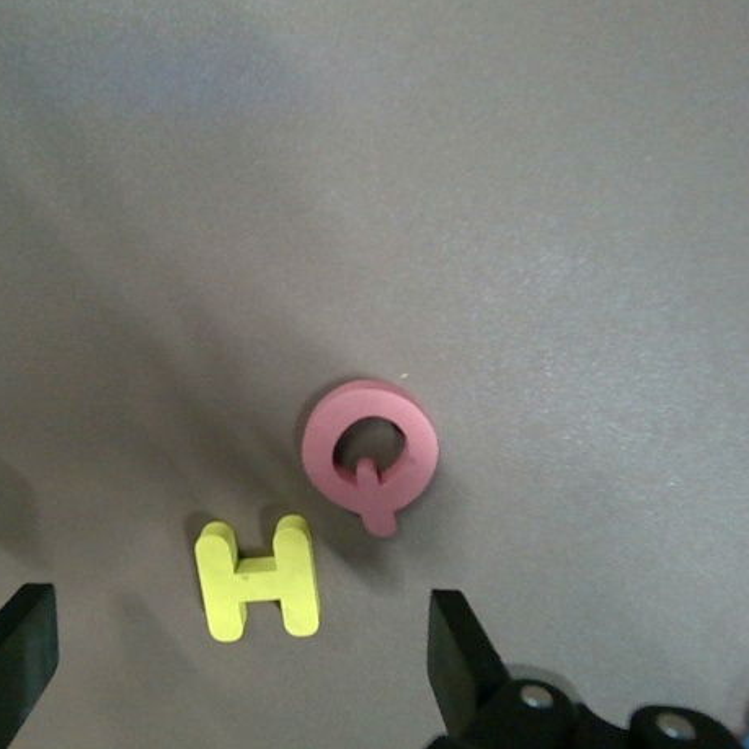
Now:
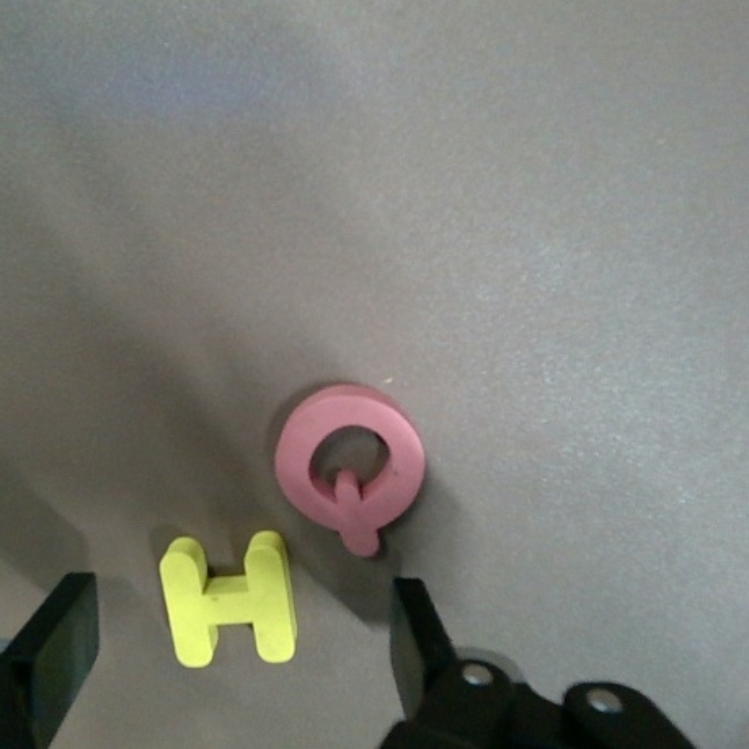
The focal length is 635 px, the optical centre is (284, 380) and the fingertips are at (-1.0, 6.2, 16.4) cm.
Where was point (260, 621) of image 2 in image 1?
[287, 598]
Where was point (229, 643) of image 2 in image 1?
[257, 619]
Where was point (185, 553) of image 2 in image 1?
[218, 536]
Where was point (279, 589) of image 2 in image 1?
[305, 569]
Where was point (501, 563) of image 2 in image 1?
[507, 543]
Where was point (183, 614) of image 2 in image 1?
[216, 592]
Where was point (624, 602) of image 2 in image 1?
[620, 578]
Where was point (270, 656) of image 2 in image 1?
[295, 631]
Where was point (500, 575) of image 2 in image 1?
[506, 554]
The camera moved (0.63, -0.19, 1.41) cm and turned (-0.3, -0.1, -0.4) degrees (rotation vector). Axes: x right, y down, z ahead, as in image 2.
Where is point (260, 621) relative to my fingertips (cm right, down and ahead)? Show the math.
In image 1: (287, 598)
Lens distortion: small
Corrected for the turn = (287, 598) rotated by (0.3, 0.1, 0.4) degrees = (287, 594)
Parallax in x = 287 - 260 = 27 px
Pixels from centre = 287 - 284 = 3 px
Depth = (focal length × move right - pixels from centre × move ahead) / parallax = (635 × 0.63 - 3 × 1.41) / 27 = (400.05 - 4.23) / 27 = 395.82 / 27 = 14.7 cm
Right of the camera = (x - centre x) × depth / focal length = (260 - 284) × 14.7 / 635 = -0.6 cm
Down from the camera = (y - centre y) × depth / focal length = (621 - 380) × 14.7 / 635 = 5.6 cm
Offset = (right, down, depth) - fingertips = (-0.6, 5.6, 14.7) - (-1.0, 6.2, 16.4) = (0.4, -0.6, -1.7) cm
Between the fingers? yes
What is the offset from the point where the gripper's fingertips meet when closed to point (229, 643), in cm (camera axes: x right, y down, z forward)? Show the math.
In image 1: (257, 619)
Lens distortion: small
Corrected for the turn = (257, 619) rotated by (0.3, 0.1, 0.4) degrees = (257, 615)
Parallax in x = 257 - 229 = 28 px
Pixels from centre = 257 - 284 = -27 px
Depth = (focal length × move right - pixels from centre × move ahead) / parallax = (635 × 0.63 - (-27) × 1.41) / 28 = (400.05 - (-38.07)) / 28 = 438.12 / 28 = 15.6 cm
Right of the camera = (x - centre x) × depth / focal length = (229 - 284) × 15.6 / 635 = -1.4 cm
Down from the camera = (y - centre y) × depth / focal length = (643 - 380) × 15.6 / 635 = 6.5 cm
Offset = (right, down, depth) - fingertips = (-1.4, 6.5, 15.6) - (-1.0, 6.2, 16.4) = (-0.4, 0.3, -0.8) cm
Between the fingers? yes
